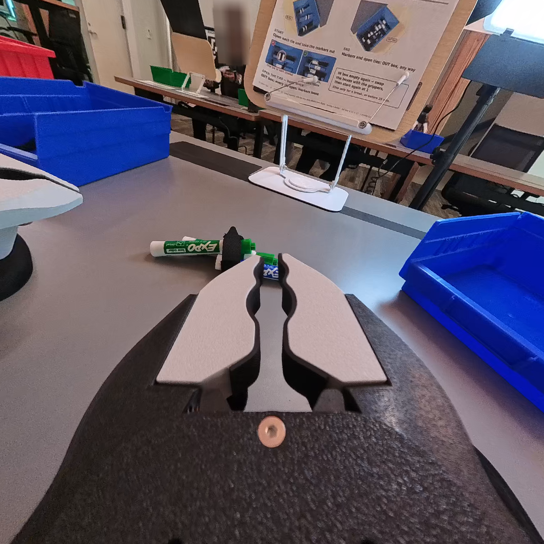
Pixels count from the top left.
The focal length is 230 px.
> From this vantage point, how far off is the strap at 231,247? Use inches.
10.0 inches
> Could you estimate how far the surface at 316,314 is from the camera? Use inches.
3.4 inches
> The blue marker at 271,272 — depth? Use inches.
10.6 inches
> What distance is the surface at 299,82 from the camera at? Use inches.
16.3 inches
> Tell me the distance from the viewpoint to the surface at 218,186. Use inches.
18.5 inches
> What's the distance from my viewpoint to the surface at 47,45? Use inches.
87.1 inches
